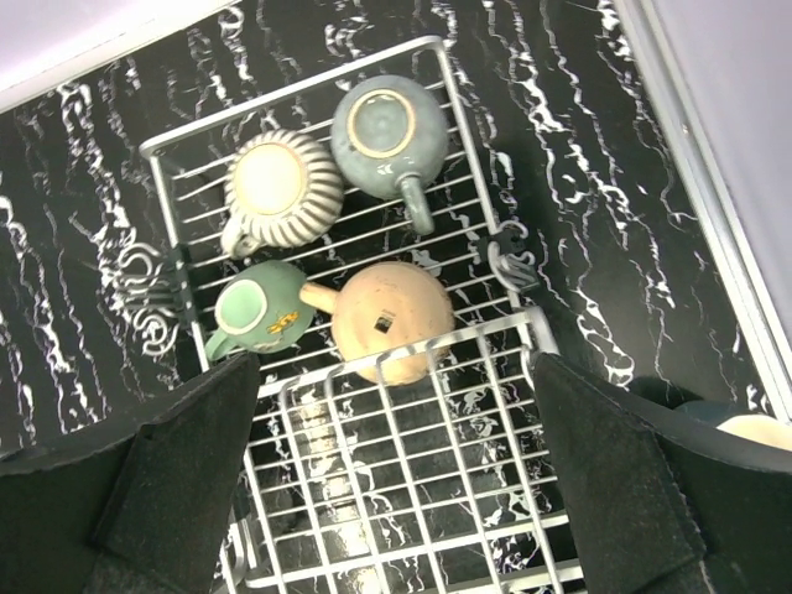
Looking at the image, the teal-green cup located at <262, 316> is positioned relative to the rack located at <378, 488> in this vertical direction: up.
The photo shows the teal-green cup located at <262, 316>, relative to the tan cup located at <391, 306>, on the left.
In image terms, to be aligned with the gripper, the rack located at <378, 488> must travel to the right.
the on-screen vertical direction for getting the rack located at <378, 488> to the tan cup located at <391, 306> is up
